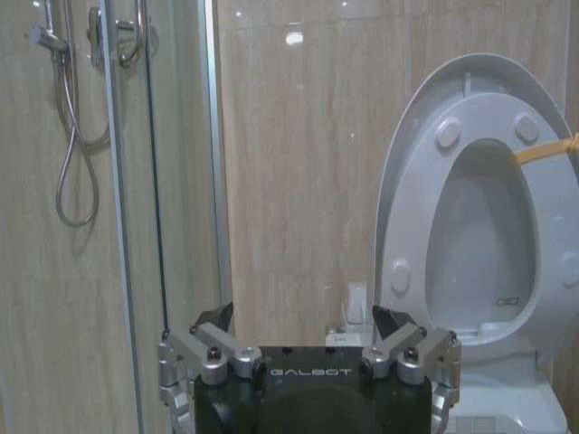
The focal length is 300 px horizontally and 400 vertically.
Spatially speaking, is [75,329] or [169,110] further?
[75,329]

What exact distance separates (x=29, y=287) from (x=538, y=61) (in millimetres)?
1760

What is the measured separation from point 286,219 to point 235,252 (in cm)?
18.8

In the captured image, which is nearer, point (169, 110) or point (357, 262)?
point (169, 110)

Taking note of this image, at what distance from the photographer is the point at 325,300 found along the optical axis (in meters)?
0.956

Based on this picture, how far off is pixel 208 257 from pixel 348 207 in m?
0.459

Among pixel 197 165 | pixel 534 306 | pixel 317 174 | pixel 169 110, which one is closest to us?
pixel 534 306

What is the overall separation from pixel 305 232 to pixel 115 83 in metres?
0.605

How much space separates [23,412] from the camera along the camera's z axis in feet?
3.406

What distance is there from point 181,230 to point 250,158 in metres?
0.325

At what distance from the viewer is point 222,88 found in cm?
95.8

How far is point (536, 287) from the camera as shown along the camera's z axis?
0.552 metres

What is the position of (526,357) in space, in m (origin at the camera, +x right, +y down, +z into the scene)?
(0.464, 0.200, 0.566)

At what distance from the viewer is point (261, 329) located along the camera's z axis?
968mm

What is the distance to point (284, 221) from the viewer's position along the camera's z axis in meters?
0.963

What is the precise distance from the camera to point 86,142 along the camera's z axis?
38.06 inches

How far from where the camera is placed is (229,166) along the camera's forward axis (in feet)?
3.178

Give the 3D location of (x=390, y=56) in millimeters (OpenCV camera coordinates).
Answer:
(318, -393, 920)

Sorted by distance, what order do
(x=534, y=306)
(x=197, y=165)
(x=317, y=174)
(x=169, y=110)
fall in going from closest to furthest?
(x=534, y=306), (x=169, y=110), (x=197, y=165), (x=317, y=174)

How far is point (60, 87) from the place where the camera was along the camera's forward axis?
3.080ft

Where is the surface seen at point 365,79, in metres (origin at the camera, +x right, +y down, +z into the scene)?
(0.242, -0.342, 0.930)

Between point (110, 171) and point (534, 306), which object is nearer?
point (534, 306)

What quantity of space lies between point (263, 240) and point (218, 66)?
17.57 inches
